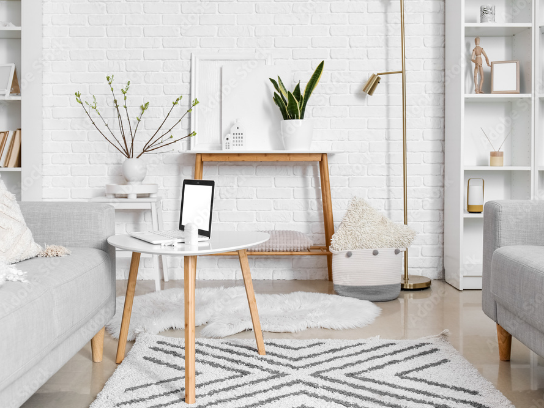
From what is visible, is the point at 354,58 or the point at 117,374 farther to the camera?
the point at 354,58

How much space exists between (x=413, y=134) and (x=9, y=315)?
2.80m

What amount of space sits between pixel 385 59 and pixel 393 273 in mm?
1480

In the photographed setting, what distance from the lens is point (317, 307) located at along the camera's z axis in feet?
8.25

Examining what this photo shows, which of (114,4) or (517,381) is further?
(114,4)

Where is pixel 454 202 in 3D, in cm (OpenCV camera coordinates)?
(116, -1, 311)

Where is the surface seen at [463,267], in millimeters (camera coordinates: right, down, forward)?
(1190, 392, 3029)

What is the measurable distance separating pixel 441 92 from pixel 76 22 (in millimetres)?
2505

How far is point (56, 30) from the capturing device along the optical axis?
3285 mm

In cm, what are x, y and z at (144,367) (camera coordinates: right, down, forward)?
(-45, 58, 173)

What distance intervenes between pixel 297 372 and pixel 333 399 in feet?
0.75

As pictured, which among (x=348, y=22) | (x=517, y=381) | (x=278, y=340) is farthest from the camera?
(x=348, y=22)

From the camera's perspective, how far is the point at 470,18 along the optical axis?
10.6 feet

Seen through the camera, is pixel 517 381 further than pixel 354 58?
No

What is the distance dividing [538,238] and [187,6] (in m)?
2.58

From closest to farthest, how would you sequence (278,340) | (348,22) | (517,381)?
(517,381)
(278,340)
(348,22)

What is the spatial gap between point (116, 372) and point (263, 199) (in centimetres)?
184

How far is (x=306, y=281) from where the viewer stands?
328 centimetres

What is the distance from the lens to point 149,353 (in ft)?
6.12

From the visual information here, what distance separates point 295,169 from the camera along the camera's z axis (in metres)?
3.34

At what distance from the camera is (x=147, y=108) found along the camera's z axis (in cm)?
326

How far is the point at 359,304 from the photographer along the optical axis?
257 centimetres

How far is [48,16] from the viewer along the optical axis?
3279 mm
